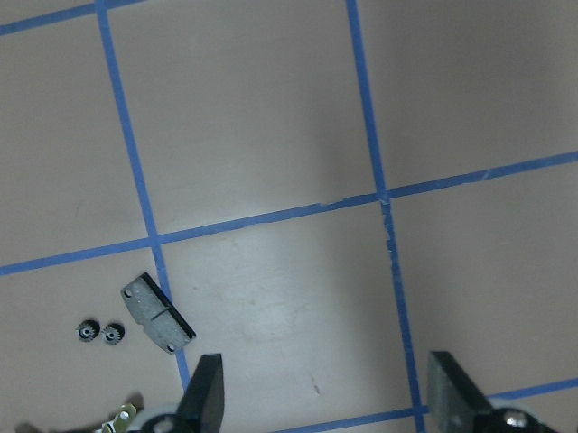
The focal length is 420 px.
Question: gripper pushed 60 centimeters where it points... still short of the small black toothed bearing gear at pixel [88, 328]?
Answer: No.

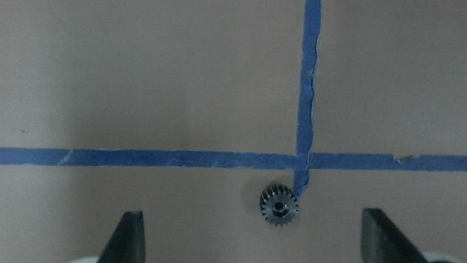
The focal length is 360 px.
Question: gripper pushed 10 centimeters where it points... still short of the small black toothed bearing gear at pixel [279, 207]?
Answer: No.

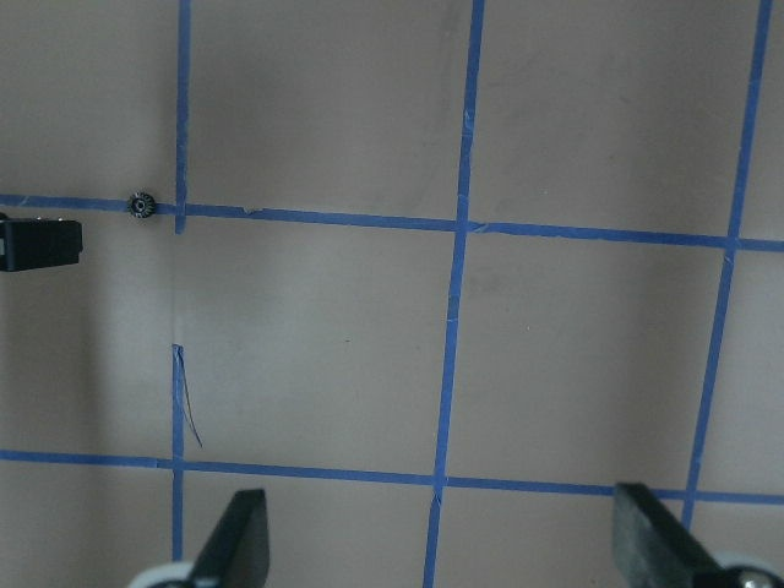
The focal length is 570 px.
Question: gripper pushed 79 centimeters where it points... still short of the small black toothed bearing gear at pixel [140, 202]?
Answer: No.

